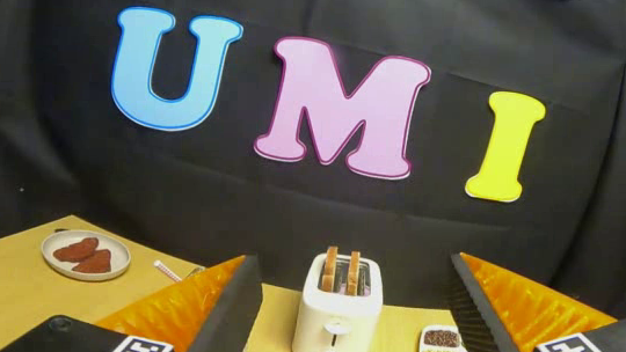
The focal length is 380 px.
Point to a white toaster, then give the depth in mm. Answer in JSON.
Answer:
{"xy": [336, 327], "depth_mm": 527}

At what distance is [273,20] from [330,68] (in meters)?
0.184

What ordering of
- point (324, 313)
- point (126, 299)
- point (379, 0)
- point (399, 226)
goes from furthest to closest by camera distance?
point (399, 226) > point (379, 0) > point (126, 299) > point (324, 313)

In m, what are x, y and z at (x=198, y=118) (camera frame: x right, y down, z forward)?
(-0.261, -0.140, 0.827)

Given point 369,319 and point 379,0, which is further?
point 379,0

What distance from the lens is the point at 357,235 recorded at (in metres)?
0.857

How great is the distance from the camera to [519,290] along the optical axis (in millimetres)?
110

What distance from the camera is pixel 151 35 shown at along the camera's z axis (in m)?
0.795

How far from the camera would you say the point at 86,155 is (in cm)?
88.2

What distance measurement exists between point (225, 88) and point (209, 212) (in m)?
0.330

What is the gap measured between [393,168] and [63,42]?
0.949 m

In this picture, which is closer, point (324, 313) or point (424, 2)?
point (324, 313)

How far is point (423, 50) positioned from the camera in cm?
76.0

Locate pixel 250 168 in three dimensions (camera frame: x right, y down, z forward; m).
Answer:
(-0.138, -0.016, 0.840)

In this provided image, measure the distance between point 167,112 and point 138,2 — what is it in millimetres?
332

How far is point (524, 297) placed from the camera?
0.346 ft

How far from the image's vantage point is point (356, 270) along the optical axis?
0.632 meters

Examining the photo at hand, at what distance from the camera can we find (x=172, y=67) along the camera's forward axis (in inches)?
31.83
